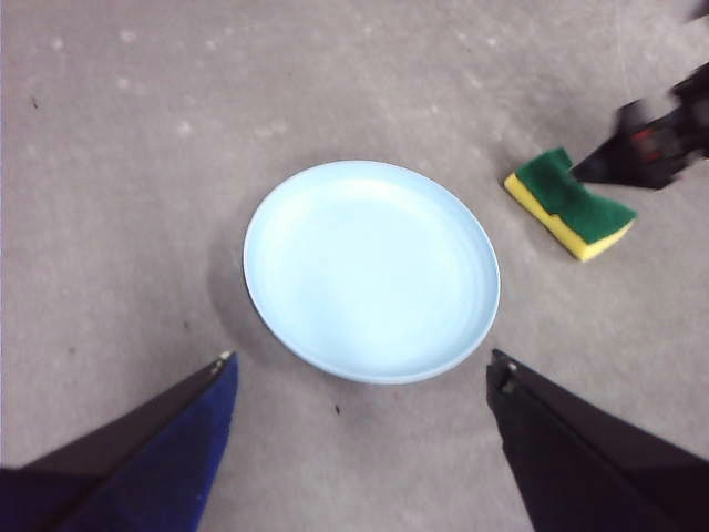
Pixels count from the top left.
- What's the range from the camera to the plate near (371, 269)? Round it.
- 0.41 metres
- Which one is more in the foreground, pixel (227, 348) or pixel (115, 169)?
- pixel (227, 348)
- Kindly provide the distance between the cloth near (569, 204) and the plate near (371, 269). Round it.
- 0.19 metres
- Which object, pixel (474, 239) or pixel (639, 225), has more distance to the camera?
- pixel (639, 225)
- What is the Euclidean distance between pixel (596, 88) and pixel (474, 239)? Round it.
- 0.33 metres
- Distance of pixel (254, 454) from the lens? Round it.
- 0.32 metres
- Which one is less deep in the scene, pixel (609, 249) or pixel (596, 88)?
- pixel (609, 249)
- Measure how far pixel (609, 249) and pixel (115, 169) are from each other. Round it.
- 0.45 metres
